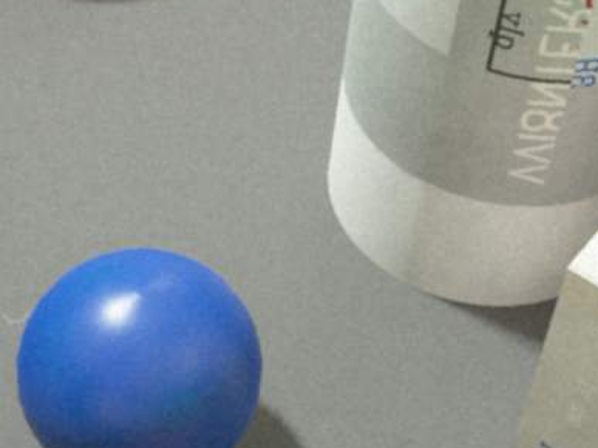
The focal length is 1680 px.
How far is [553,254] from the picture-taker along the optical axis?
17.57 inches

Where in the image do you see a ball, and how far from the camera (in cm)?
[139,369], 37.0 cm

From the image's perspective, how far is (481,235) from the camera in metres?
0.44

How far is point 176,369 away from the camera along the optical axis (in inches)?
14.64

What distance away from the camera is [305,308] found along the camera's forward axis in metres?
0.45
